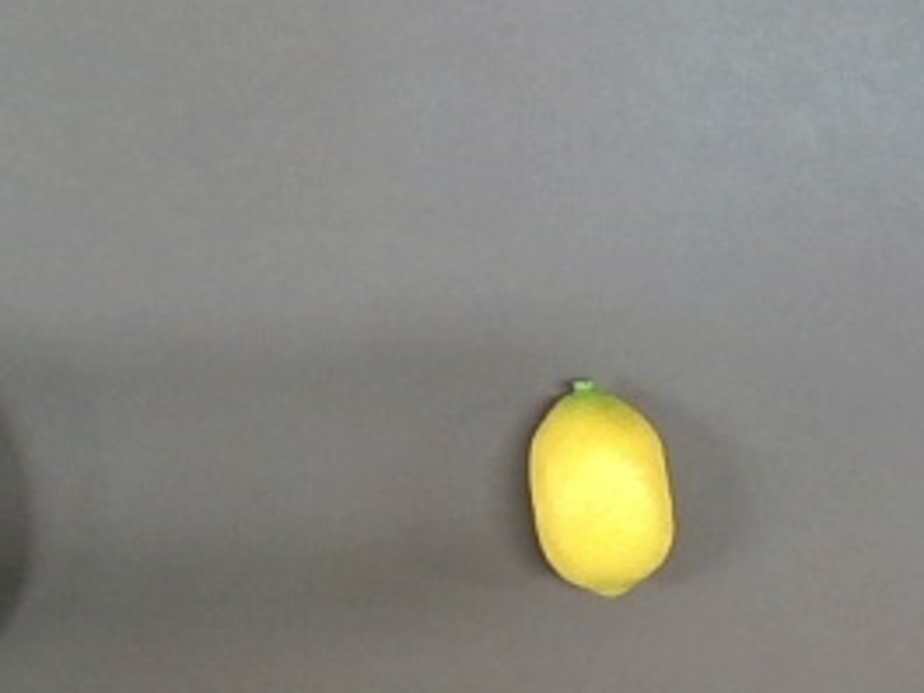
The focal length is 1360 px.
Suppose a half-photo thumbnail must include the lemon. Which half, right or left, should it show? right
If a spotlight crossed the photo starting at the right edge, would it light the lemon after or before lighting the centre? before
